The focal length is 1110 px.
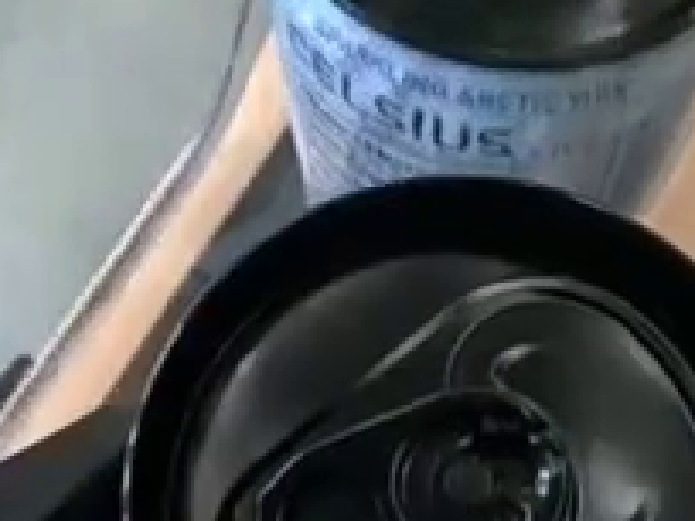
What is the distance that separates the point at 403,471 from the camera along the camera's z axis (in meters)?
0.088

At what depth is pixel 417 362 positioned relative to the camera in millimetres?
93

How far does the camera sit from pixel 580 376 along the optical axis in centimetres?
9.3

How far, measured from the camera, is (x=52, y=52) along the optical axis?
4.446ft

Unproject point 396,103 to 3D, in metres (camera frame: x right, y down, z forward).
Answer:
(0.005, -0.016, 0.112)

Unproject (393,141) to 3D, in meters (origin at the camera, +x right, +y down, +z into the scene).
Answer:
(0.005, -0.013, 0.117)

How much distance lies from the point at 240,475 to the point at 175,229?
174 mm

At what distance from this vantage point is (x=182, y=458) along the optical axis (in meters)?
0.095

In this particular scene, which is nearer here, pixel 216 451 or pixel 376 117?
pixel 216 451

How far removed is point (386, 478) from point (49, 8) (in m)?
1.385

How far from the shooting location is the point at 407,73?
0.352 feet

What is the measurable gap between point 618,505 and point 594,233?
0.93 inches

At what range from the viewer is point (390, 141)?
4.63 inches

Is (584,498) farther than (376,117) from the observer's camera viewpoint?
No

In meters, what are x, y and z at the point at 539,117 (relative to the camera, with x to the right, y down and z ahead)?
(0.019, -0.014, 0.108)

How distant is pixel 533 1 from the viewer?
0.351 feet

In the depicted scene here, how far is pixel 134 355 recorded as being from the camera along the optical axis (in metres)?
0.249

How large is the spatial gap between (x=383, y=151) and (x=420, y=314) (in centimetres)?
2.9

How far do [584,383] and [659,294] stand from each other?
11 mm

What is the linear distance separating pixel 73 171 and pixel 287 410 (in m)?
1.244
